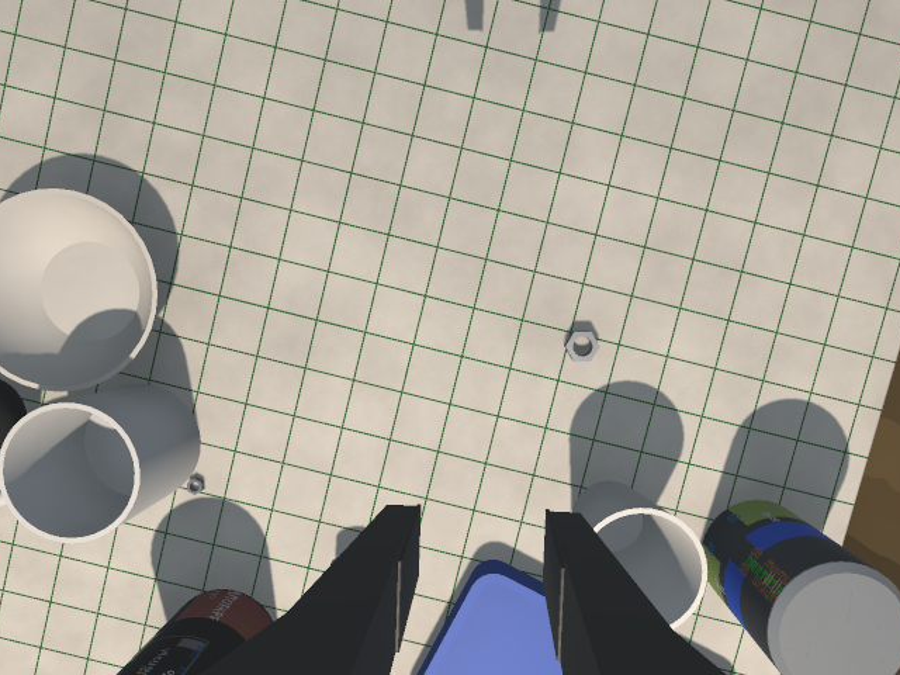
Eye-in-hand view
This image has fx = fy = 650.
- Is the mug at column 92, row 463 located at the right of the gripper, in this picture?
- no
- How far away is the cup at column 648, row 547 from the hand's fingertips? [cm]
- 30.2 centimetres
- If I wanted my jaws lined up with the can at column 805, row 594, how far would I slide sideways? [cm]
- right: 16.1 centimetres
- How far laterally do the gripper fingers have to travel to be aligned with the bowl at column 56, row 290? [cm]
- left: 28.4 centimetres
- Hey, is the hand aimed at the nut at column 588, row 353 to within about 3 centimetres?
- no
